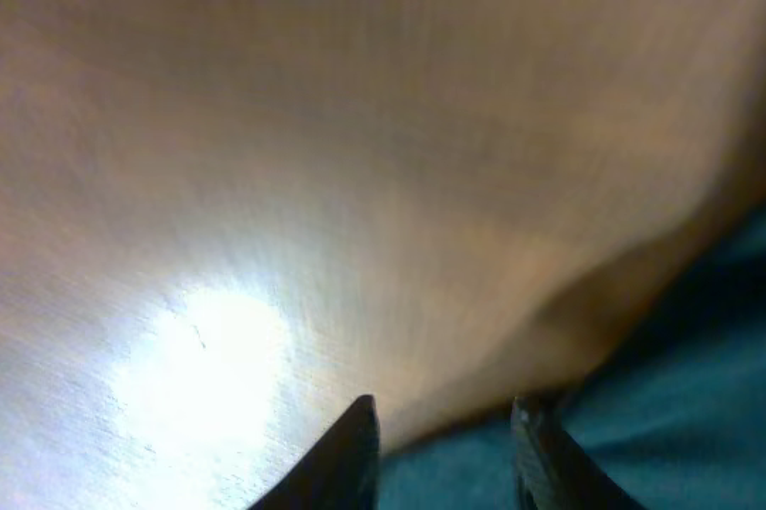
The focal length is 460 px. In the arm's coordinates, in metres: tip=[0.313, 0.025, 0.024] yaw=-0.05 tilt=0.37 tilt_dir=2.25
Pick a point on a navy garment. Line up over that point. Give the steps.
Navy garment: at (736, 415)
Going straight down, the gripper lands at: (477, 357)
Gap right in the image ≈ 0.067 m
Gap up in the image ≈ -0.009 m
Image right, in the arm's axes = (cos(yaw), sin(yaw)) = (cos(-0.05), sin(-0.05)) = (0.999, -0.050)
Image up, in the arm's axes = (-sin(yaw), cos(yaw)) = (0.050, 0.999)
Move = gap right · image right + gap up · image up = 0.067 · (0.999, -0.050) + (-0.009) · (0.050, 0.999) = (0.066, -0.012) m
Target = tip + move = (0.313, 0.025) + (0.066, -0.012) = (0.379, 0.013) m
Length of the move = √(0.066² + (-0.012)²) = 0.067 m
Lined up before the move (within 0.02 m)? 0.067 ≥ 0.02, so no
